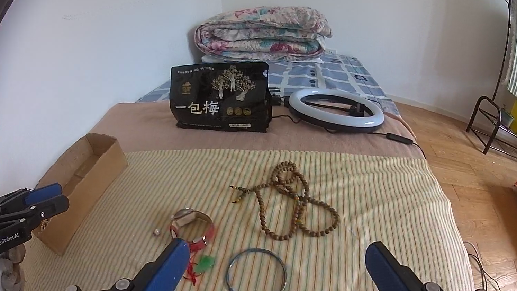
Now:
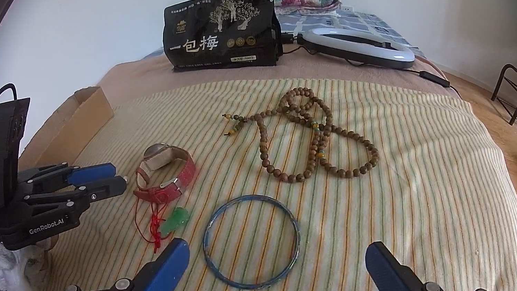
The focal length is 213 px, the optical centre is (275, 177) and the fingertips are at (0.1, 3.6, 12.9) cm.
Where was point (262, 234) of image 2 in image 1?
[264, 272]
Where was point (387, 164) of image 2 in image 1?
[344, 226]
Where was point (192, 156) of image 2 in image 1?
[211, 217]
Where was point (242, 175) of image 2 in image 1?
[248, 234]
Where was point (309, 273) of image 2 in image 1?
out of view
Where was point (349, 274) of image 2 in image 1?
out of view
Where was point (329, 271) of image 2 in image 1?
out of view
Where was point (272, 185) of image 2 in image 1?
[268, 242]
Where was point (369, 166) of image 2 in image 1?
[331, 228]
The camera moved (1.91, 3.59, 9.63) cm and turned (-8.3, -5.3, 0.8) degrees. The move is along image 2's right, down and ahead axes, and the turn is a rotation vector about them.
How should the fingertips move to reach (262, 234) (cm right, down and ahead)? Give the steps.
Same point in image 1: (264, 272)
Lens distortion: too large to triangulate
Depth ≈ 14.7 cm
Right of the camera = (x - centre x) × depth / focal length = (262 - 275) × 14.7 / 213 = -0.9 cm
Down from the camera = (y - centre y) × depth / focal length = (234 - 177) × 14.7 / 213 = 3.9 cm
From the fingertips = (right, down, depth) - fingertips = (-0.9, 3.9, 14.7) - (0.1, 3.6, 12.9) = (-1.0, 0.3, 1.8) cm
Between the fingers? no
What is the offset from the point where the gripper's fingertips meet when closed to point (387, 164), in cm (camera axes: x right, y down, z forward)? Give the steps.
Same point in image 1: (344, 226)
Lens distortion: too large to triangulate
Depth ≈ 17.3 cm
Right of the camera ≈ 10.1 cm
Down from the camera ≈ -1.2 cm
From the fingertips = (right, down, depth) - fingertips = (10.1, -1.2, 17.3) - (0.1, 3.6, 12.9) = (10.0, -4.8, 4.4) cm
Between the fingers? no
